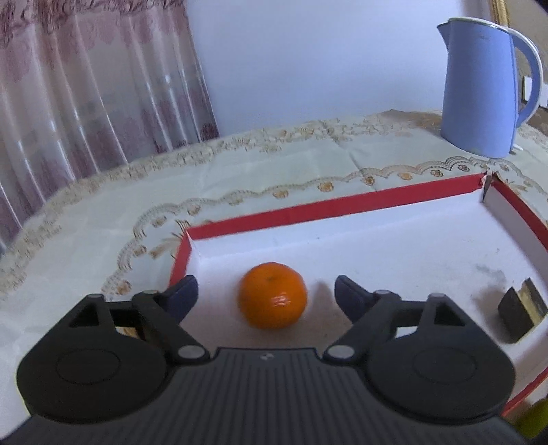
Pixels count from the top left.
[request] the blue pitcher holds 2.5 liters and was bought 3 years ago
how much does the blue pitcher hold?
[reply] 2.5 liters
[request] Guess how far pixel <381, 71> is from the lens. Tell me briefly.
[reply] 801 mm.
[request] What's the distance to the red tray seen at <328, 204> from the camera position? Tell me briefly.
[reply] Roughly 209 mm from the viewpoint.
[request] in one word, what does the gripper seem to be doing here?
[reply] grasping
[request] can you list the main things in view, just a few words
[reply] orange ball-like object, tray, blue pitcher, patterned tablecloth, curtain, black gripper
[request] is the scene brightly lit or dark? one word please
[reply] bright
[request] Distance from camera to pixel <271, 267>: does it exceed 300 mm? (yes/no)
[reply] no
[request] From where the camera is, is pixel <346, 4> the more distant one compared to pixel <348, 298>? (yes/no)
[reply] yes
